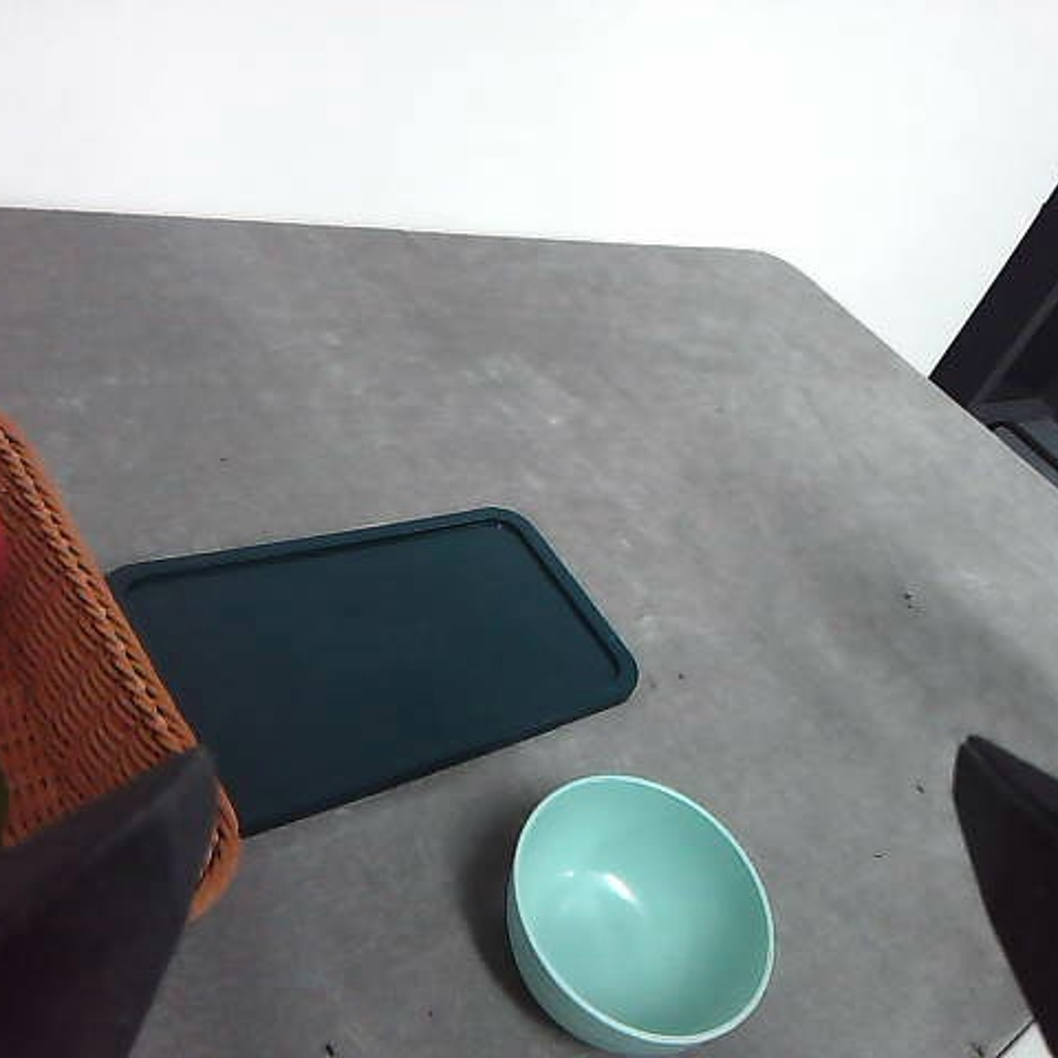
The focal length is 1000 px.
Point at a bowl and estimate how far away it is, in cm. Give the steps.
Position in the image: (640, 913)
Edge pixels: (505, 915), (770, 915)
Span in the image = 770 - 505 = 265 px
Real span ≈ 12.0 cm
Distance from the camera = focal length * real span / span in the image = 1000 * 12.0 / 265 = 45.3 cm
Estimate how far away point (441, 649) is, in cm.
56.0
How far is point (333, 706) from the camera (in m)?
0.51
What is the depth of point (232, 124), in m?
0.77
